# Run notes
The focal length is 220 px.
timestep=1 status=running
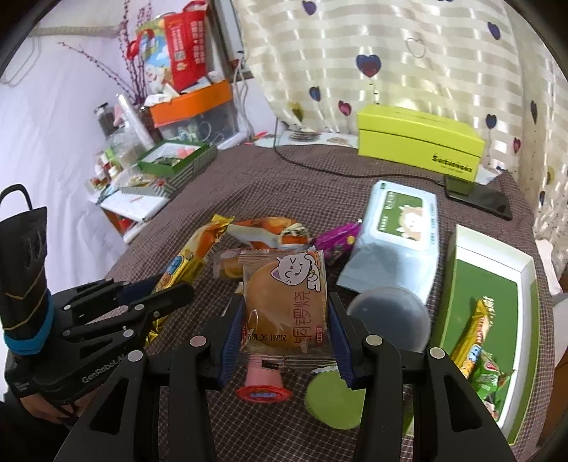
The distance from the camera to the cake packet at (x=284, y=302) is 0.11 m.
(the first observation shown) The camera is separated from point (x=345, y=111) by 0.50 m.
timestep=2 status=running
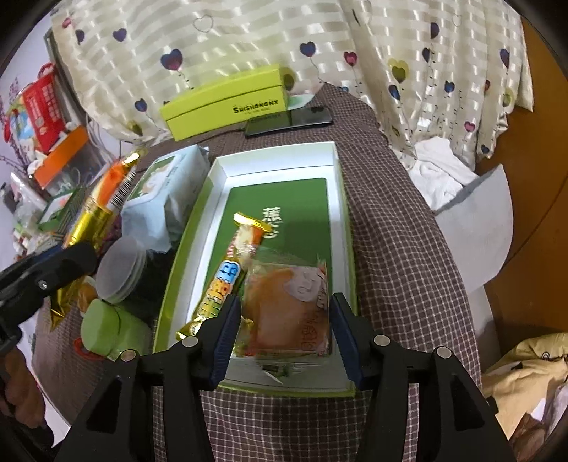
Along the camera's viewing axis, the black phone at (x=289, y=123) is 0.35 m out.
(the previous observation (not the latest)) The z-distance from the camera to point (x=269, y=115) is 0.64 m.
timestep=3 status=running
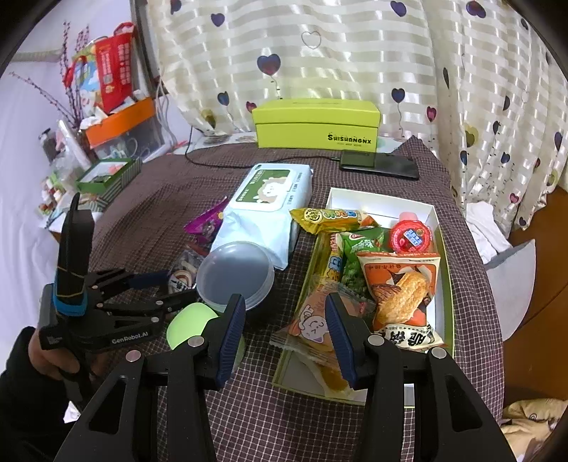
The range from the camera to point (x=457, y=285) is 0.19 m.
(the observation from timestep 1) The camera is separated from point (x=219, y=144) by 0.67 m.
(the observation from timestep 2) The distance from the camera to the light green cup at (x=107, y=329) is 0.12 m.
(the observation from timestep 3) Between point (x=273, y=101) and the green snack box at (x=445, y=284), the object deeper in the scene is point (x=273, y=101).
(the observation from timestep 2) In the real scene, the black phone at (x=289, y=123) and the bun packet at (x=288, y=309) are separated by 0.34 m, point to point.
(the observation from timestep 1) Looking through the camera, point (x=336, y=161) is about 0.40 m away.
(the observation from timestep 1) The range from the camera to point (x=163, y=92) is 0.50 m.
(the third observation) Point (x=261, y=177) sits 0.27 m from the camera.
